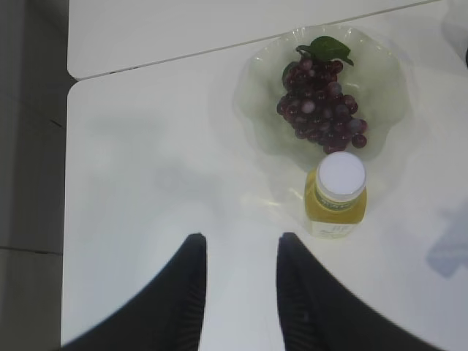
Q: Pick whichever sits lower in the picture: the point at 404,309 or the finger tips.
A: In the picture, the point at 404,309 appears lower than the finger tips.
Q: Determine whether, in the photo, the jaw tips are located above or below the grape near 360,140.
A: The jaw tips appear below the grape near 360,140 in the photo.
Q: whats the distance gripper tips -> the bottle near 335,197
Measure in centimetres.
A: About 19.9cm straight-line.
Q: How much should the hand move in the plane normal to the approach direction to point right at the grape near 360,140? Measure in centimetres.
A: The gripper should go 15.8cm to the right and 6.8cm down.
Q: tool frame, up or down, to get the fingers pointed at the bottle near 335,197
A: Go down.
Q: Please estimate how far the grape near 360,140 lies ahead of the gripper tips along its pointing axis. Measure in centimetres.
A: That'd be 34.8cm.
